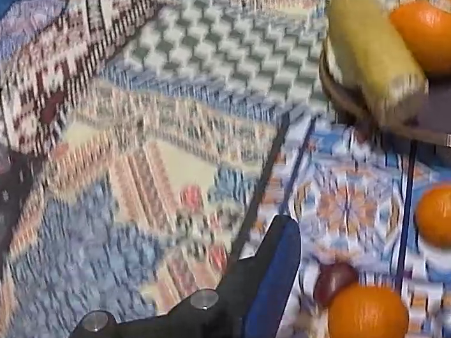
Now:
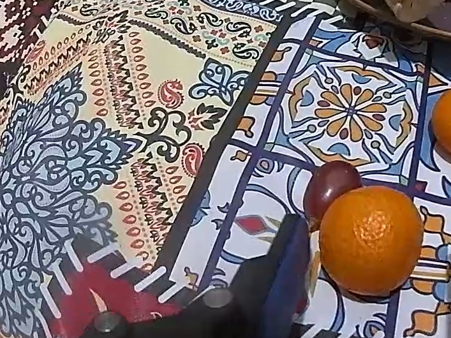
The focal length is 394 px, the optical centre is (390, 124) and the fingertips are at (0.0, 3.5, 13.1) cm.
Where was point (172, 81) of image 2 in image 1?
[192, 186]
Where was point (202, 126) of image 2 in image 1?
[223, 228]
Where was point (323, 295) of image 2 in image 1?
out of view
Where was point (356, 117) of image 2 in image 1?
[352, 215]
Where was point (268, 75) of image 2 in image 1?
[274, 179]
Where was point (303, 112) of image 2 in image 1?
[307, 212]
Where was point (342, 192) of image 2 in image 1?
[344, 285]
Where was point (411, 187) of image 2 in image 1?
[400, 275]
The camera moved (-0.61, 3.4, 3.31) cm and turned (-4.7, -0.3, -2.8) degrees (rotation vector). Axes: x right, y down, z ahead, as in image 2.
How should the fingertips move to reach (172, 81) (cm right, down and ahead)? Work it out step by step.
Match in image 1: (192, 186)
Lens distortion: too large to triangulate
Depth: about 16.8 cm
Right of the camera: about -10.5 cm
Down from the camera: about -2.1 cm
From the fingertips = (right, down, depth) - fingertips = (-10.5, -2.1, 16.8) - (0.0, 3.5, 13.1) = (-10.5, -5.6, 3.7) cm
Between the fingers? no
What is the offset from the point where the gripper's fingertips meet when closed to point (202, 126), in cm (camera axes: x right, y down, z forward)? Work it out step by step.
Match in image 1: (223, 228)
Lens distortion: too large to triangulate
Depth: about 15.9 cm
Right of the camera: about -8.3 cm
Down from the camera: about 0.1 cm
From the fingertips = (right, down, depth) - fingertips = (-8.3, 0.1, 15.9) - (0.0, 3.5, 13.1) = (-8.3, -3.4, 2.8) cm
Between the fingers? no
